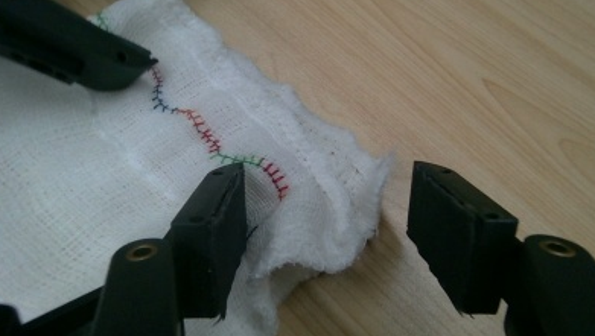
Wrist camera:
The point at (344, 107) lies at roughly 5.2 inches from the camera.
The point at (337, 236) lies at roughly 3.5 inches from the camera.
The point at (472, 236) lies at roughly 2.6 inches from the camera.
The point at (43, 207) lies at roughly 3.5 inches from the camera.
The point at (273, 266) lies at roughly 3.0 inches from the camera.
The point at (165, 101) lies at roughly 4.0 inches from the camera.
